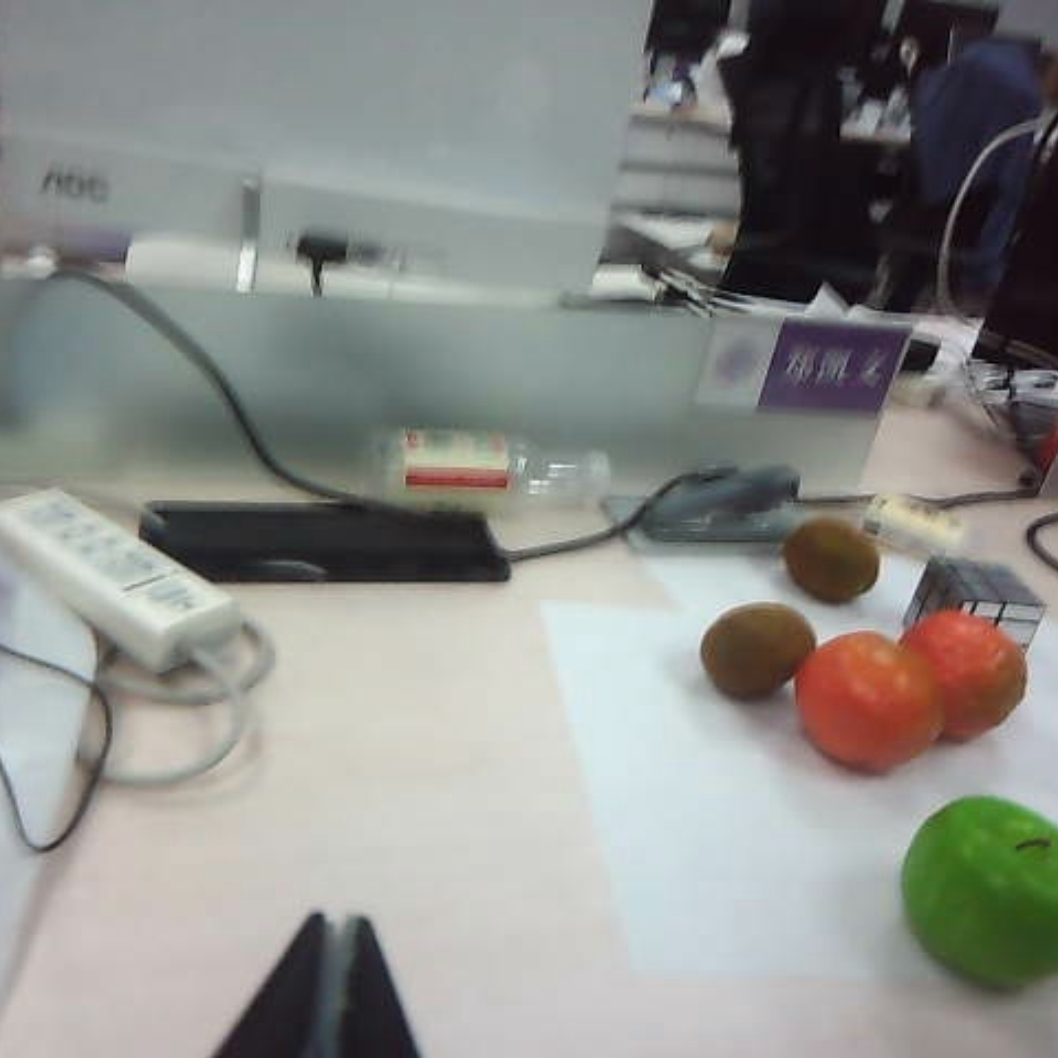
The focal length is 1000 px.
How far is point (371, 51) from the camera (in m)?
0.815
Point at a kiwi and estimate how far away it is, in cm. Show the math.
Location: (757, 644)
Endpoints: (716, 686), (793, 609)
Apparent span = √((793 - 716)² + (686 - 609)²) = 109 px
Actual span ≈ 6.6 cm
Depth = focal length · actual span / apparent span = 1000 · 6.6 / 109 = 60.6 cm
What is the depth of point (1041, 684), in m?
0.685
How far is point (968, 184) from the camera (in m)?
3.007
